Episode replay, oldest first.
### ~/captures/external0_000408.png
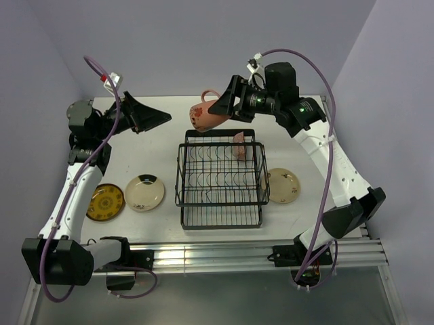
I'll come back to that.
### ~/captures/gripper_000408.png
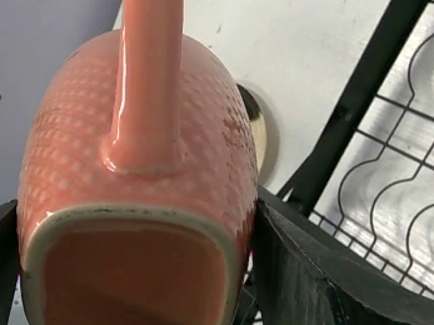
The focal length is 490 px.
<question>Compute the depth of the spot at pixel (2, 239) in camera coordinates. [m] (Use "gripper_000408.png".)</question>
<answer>0.114 m.</answer>
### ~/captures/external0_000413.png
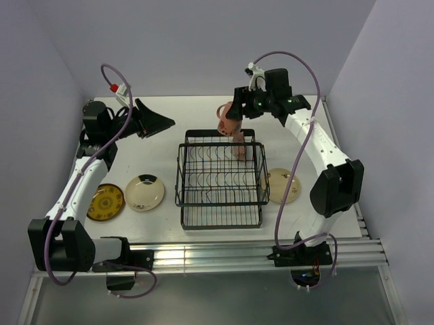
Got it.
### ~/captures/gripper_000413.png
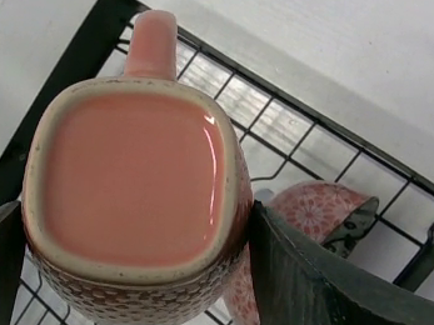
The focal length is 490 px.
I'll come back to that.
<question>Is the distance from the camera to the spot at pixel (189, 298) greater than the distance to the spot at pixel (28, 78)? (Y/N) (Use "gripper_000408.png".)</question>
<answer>N.</answer>
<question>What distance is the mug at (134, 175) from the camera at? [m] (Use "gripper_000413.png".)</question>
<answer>0.114 m.</answer>
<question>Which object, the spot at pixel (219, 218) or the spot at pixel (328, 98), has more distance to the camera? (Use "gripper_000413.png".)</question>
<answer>The spot at pixel (328, 98).</answer>
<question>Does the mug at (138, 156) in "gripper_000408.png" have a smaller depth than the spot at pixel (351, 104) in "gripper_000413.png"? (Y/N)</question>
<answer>Y.</answer>
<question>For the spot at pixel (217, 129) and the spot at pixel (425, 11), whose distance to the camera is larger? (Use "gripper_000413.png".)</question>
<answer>The spot at pixel (425, 11).</answer>
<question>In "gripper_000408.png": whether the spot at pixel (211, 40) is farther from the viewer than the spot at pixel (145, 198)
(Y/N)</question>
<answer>Y.</answer>
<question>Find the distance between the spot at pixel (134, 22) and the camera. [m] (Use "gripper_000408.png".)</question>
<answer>0.114 m.</answer>
